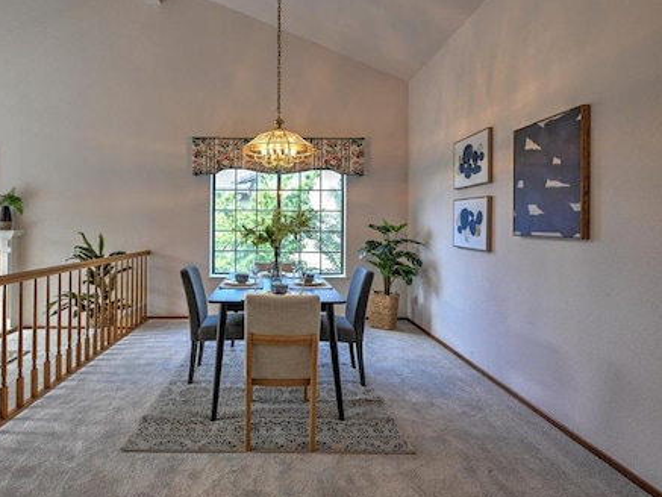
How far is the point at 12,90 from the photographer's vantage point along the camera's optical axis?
5.01 meters

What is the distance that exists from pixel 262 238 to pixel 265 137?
0.80m

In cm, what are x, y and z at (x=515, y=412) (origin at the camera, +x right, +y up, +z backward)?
(113, -102, -310)

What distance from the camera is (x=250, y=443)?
8.09 feet

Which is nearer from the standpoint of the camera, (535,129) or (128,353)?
(535,129)

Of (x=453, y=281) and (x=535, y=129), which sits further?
(x=453, y=281)

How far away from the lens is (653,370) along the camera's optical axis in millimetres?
2253

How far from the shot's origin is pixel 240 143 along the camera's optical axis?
5302 mm

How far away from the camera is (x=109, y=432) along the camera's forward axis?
2.52 metres

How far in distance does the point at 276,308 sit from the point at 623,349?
170 centimetres

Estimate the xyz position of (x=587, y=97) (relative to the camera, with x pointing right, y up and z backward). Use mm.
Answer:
(1359, 819, -2606)

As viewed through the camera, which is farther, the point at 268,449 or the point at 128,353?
the point at 128,353

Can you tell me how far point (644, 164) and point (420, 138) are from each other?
315cm

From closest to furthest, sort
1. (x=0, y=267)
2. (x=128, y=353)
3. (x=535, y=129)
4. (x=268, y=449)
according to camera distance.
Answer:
(x=268, y=449) < (x=535, y=129) < (x=128, y=353) < (x=0, y=267)

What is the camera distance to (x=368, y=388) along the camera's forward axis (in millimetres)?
3383

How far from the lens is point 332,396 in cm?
318

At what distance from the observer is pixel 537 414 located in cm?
307

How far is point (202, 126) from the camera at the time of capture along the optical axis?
5.30 metres

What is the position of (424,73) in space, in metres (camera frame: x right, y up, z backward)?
(1.00, 1.91, -5.05)

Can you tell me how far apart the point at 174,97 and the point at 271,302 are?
3.82 m

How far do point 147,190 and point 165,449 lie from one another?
12.0 feet

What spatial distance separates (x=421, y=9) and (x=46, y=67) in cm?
433

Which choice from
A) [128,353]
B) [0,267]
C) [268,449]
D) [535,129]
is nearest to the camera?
[268,449]
